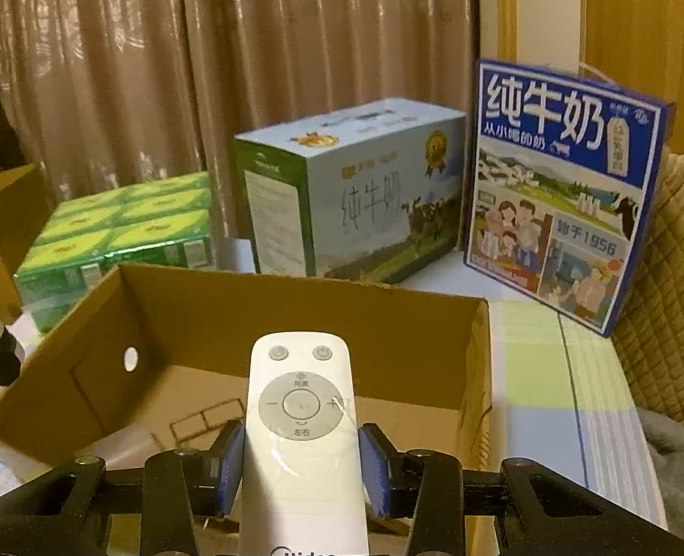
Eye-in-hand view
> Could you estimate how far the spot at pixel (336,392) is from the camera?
~14.8cm
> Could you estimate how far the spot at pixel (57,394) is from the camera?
~31.0cm
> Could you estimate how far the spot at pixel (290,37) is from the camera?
~127.4cm
